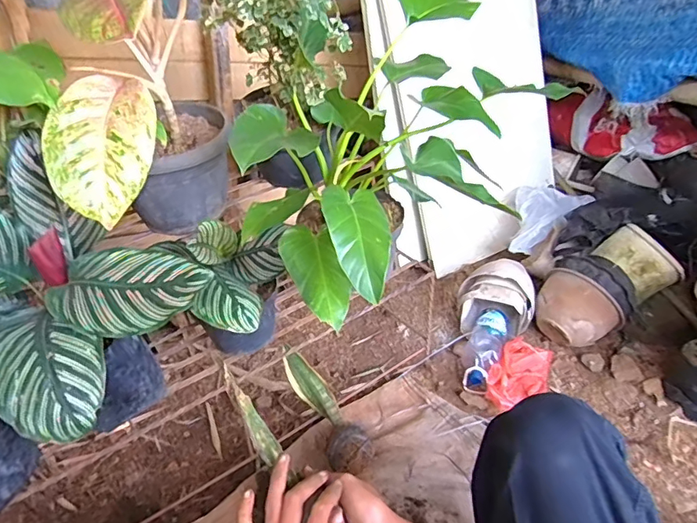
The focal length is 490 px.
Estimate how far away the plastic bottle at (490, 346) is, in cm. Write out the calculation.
Endpoints: (502, 310), (464, 389)
True size: about 21.7 cm
Apparent size = sqrt((502 - 464)^2 + (389 - 310)^2) = 88 px
Depth = focal length * true size / apparent size = 490 * 21.7 / 88 = 120.8 cm
